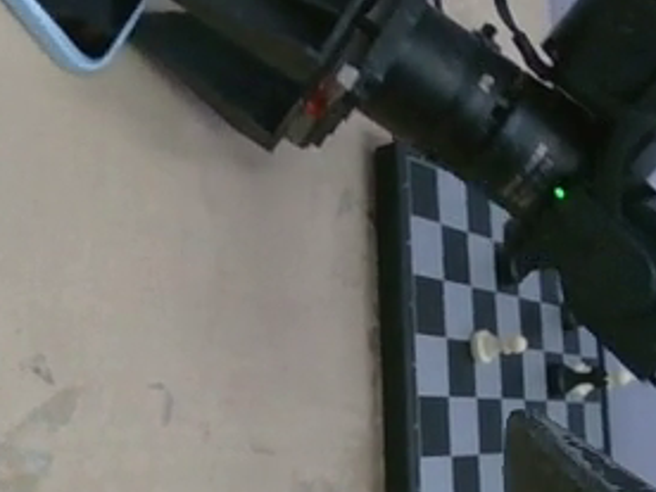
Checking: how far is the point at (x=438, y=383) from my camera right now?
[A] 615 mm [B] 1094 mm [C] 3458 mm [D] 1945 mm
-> [A]
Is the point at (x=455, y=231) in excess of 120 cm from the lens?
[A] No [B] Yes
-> [A]
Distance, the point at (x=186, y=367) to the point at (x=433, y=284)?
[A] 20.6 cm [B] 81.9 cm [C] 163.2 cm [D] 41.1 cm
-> [A]
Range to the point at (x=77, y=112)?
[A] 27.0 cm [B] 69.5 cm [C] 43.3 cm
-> [C]
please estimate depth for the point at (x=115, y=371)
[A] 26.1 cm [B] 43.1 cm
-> [B]
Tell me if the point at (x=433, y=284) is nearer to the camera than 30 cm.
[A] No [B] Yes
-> [A]
